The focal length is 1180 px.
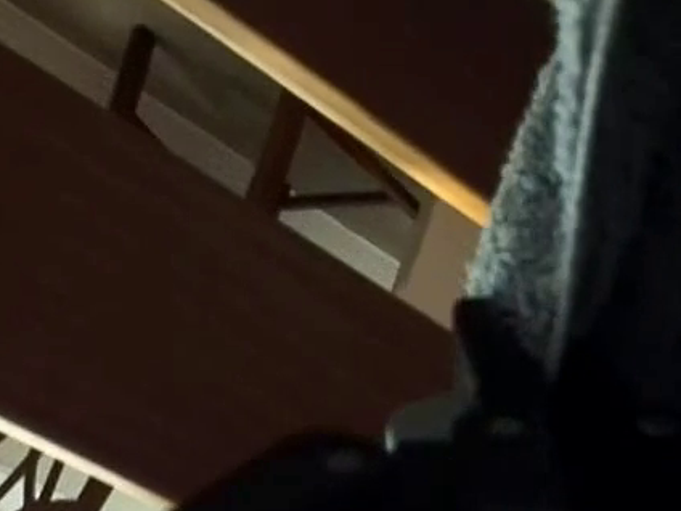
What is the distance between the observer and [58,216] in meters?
0.469

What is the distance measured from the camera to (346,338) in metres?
0.544

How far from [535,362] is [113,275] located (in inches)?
13.94

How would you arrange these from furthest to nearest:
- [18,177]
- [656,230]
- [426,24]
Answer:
[426,24], [18,177], [656,230]

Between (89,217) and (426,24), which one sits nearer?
(89,217)

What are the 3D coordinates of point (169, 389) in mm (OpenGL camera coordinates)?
(-71, -55, -488)

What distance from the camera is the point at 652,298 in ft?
0.470

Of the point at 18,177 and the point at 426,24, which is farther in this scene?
the point at 426,24

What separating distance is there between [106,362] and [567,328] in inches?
13.97

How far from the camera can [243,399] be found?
50.7cm

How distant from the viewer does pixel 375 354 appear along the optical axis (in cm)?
55.3

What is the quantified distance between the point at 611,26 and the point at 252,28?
1.411ft

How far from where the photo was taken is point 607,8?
0.124 m

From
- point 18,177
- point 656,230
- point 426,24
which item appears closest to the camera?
point 656,230

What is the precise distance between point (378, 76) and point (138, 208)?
0.153 meters

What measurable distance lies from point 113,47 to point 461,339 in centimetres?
198.1

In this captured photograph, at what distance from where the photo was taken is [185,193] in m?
0.505

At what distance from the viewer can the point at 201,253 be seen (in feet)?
1.657

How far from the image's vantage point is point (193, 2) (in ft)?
1.745

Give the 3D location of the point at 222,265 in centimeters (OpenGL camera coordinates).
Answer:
(-5.1, -0.4, -51.0)

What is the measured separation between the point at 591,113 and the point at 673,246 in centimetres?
2.4

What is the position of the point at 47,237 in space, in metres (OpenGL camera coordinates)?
(-0.117, 0.007, -0.465)
